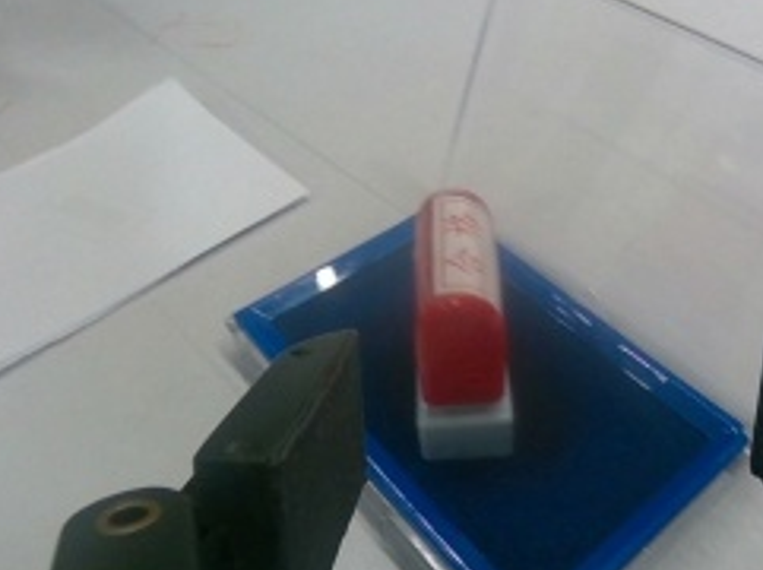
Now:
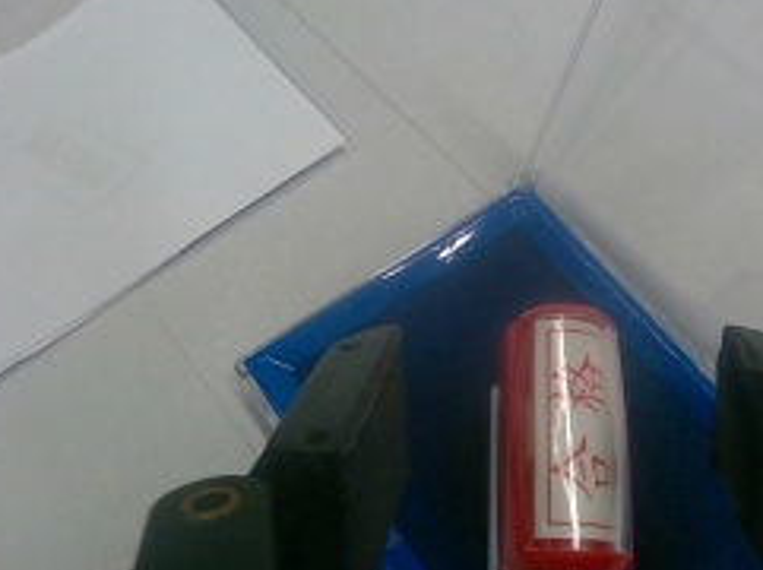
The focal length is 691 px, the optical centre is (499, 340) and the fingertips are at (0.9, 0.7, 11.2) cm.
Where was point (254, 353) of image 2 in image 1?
[242, 309]
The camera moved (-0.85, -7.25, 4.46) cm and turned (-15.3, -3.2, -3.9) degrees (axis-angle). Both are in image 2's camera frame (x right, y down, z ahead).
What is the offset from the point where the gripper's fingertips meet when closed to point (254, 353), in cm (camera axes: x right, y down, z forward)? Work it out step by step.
Same point in image 1: (242, 309)
Lens distortion: small
Without the rotation = (242, 309) rotated by (15.3, 3.2, 3.9) degrees = (282, 103)
Shift in y = 103 - 353 = -250 px
Pixels from centre = 103 - 340 = -237 px
Depth = (focal length · move down - pixels from centre · move ahead) / shift = (691 · (-7.25) - (-237) · 4.46) / (-250) = (-5009.75 - (-1057.02)) / (-250) = -3952.73 / (-250) = 15.8 cm
Right of the camera = (x - centre x) · depth / focal length = (254 - 499) · 15.8 / 691 = -5.6 cm
Down from the camera = (y - centre y) · depth / focal length = (353 - 340) · 15.8 / 691 = 0.3 cm
Offset = (right, down, depth) - fingertips = (-5.6, 0.3, 15.8) - (0.9, 0.7, 11.2) = (-6.5, -0.4, 4.6) cm
Would closing now pinch that exact spot? no
